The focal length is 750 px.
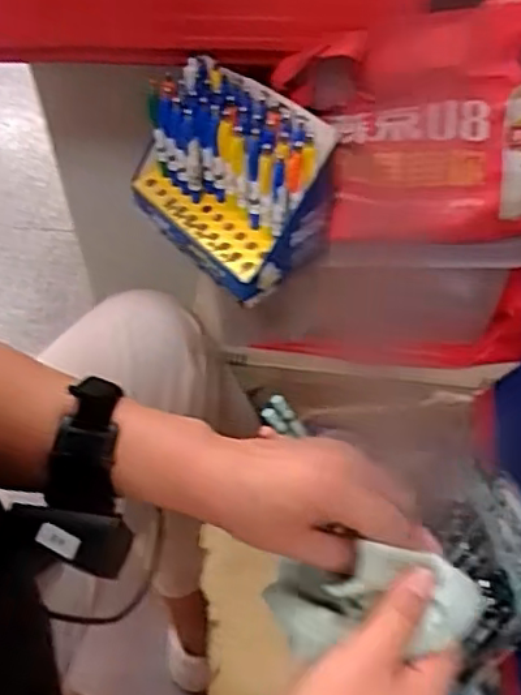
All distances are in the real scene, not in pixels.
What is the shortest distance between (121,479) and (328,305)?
45.7 centimetres

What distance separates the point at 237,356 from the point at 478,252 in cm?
28.7

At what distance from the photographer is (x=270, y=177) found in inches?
23.52

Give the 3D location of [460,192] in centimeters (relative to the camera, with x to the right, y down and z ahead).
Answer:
(17.6, -13.6, 65.0)

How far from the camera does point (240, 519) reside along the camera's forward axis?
433 millimetres

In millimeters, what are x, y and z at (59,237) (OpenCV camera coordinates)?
(-368, -201, 1365)

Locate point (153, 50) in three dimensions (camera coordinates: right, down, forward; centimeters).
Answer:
(-9.5, -26.0, 63.7)

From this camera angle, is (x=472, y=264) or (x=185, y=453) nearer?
(x=185, y=453)

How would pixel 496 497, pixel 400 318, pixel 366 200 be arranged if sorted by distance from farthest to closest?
1. pixel 400 318
2. pixel 366 200
3. pixel 496 497

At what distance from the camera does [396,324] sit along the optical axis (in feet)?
2.774

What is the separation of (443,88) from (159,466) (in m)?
0.390

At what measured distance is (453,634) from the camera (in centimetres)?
40.1

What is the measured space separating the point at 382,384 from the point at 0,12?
52.7 cm

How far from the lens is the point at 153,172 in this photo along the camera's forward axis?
0.701 meters

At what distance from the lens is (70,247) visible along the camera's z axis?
134.6cm

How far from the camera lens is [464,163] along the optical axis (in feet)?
2.089

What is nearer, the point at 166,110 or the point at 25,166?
the point at 166,110

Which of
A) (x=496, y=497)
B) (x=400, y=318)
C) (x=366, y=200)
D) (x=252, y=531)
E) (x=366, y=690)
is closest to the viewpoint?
(x=366, y=690)

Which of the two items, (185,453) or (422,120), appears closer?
(185,453)

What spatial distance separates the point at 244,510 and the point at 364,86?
0.382m

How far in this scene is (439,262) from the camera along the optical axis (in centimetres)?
72.5

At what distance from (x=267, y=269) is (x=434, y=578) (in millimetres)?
300

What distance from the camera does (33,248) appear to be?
1.358 meters
